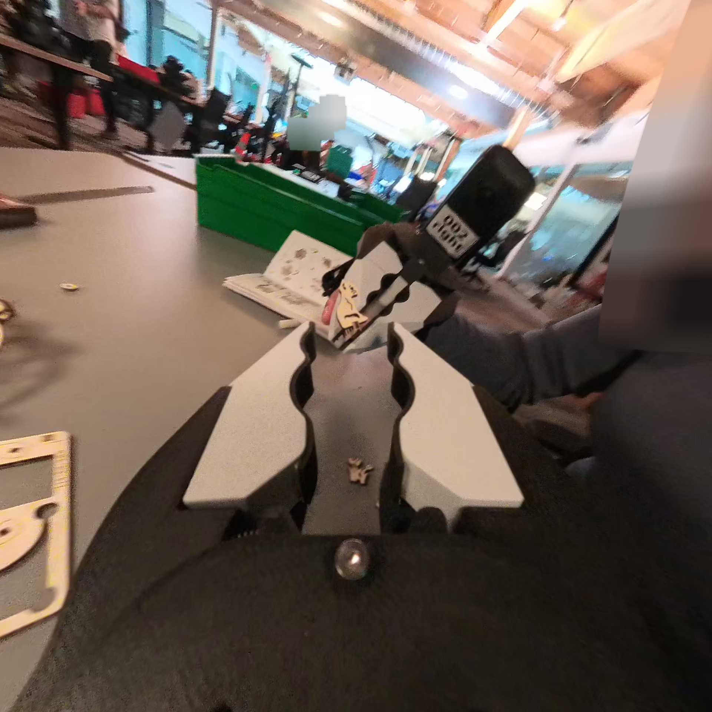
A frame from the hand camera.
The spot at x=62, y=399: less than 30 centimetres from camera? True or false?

True

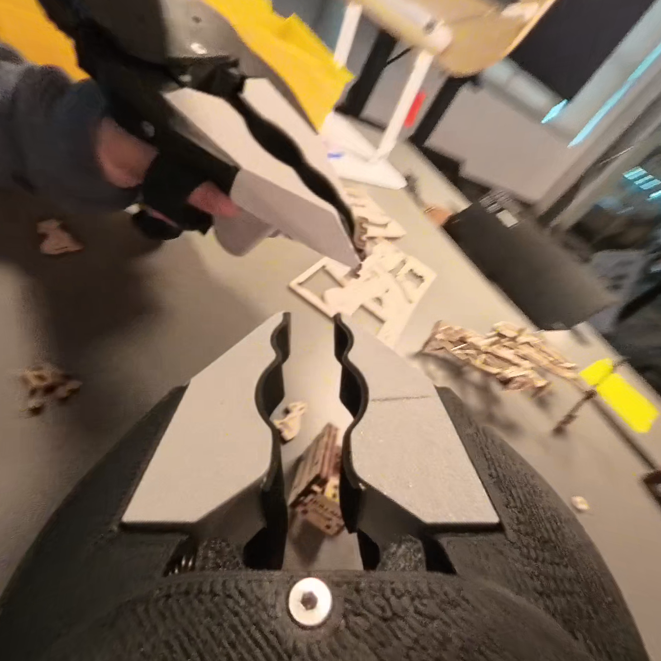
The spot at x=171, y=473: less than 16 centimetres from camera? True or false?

True

